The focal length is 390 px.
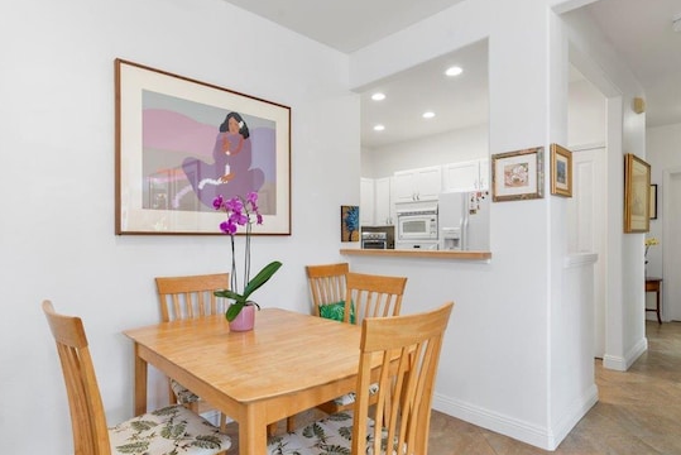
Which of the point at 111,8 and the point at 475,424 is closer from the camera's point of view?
the point at 111,8

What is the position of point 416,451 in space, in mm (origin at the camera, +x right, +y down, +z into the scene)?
(249, 745, 1288)

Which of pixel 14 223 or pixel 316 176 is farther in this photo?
pixel 316 176

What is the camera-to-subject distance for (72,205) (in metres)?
1.84

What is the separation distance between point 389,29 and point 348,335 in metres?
2.34

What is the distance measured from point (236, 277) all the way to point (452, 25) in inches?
86.3

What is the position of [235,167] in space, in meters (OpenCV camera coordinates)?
(-0.67, -0.38, 2.47)

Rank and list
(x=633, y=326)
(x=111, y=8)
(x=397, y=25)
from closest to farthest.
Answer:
(x=111, y=8) < (x=397, y=25) < (x=633, y=326)

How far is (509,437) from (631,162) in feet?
8.80

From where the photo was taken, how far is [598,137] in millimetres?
4014

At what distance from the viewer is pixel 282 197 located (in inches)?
109

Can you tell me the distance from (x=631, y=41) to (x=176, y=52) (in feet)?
11.1

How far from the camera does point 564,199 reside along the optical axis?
2441mm

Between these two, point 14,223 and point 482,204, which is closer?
point 14,223

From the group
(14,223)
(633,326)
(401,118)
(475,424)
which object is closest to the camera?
(14,223)

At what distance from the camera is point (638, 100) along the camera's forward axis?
3.90 m

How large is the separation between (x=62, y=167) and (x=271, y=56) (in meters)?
1.58

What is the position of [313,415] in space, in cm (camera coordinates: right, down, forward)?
(-18, 122, 250)

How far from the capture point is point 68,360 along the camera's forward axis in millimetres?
1110

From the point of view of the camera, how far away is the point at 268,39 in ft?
9.14

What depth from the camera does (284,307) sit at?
2.78 meters

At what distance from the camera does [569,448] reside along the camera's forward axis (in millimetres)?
2178

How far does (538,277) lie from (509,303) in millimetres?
233
